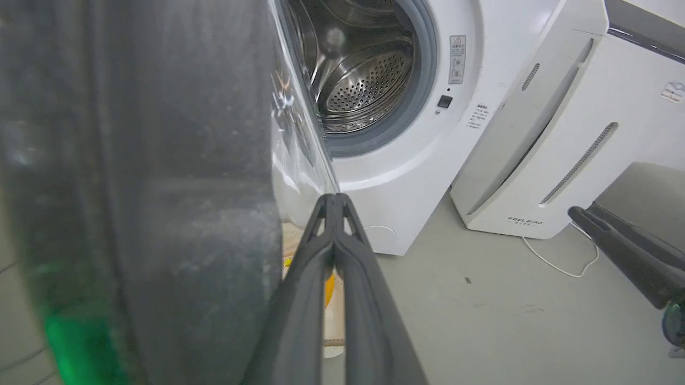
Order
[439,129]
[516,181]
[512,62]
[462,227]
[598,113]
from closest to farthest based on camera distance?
[512,62] < [439,129] < [598,113] < [516,181] < [462,227]

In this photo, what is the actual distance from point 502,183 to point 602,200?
2.079ft

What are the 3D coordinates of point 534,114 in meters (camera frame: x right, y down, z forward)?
(0.552, -0.202, 0.717)

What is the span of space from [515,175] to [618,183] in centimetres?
64.4

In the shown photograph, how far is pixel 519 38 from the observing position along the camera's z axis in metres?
0.404

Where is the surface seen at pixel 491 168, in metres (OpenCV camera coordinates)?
(0.516, -0.059, 0.872)

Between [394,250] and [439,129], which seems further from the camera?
[394,250]

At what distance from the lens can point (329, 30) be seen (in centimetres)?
73.2

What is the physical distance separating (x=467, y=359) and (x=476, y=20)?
0.708 metres

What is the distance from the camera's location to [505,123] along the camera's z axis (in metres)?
0.824

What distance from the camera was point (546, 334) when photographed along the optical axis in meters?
0.691

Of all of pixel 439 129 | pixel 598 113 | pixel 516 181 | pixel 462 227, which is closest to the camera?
pixel 439 129

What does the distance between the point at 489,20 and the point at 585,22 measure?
42.8 centimetres

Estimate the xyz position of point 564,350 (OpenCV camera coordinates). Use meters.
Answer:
(0.608, 0.446, 0.662)

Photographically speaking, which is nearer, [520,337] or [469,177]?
[520,337]

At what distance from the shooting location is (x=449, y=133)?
51.0 cm

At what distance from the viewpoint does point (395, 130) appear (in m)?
0.524

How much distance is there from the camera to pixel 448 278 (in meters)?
0.778

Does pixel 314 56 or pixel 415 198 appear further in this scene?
pixel 314 56

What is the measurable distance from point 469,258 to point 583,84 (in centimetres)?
57.7

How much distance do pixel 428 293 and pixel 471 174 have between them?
489 mm

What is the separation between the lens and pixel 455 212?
3.395 ft

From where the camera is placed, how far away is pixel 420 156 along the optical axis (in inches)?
21.78
